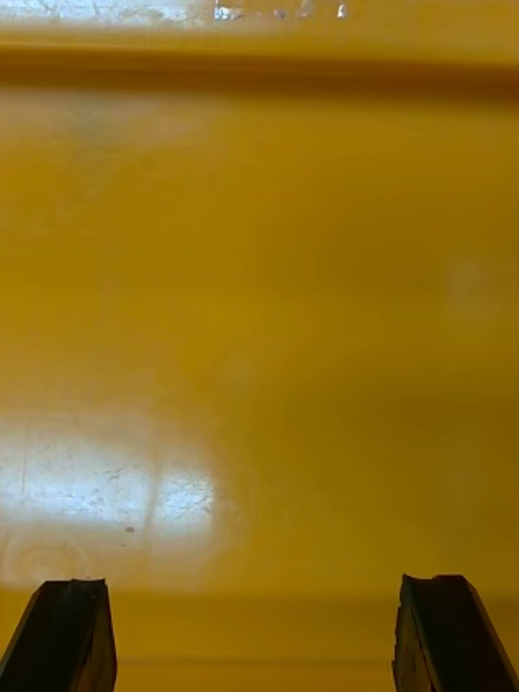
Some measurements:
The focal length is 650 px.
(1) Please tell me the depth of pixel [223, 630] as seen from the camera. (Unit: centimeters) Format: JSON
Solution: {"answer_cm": 31}
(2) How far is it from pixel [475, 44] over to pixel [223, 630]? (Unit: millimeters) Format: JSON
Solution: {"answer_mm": 268}
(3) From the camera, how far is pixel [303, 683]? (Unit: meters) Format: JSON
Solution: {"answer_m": 0.31}
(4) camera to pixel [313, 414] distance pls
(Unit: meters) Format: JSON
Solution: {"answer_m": 0.26}
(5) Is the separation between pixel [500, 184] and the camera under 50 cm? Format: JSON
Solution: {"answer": true}
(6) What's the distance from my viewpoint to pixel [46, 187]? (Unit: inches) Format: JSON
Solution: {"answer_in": 9}
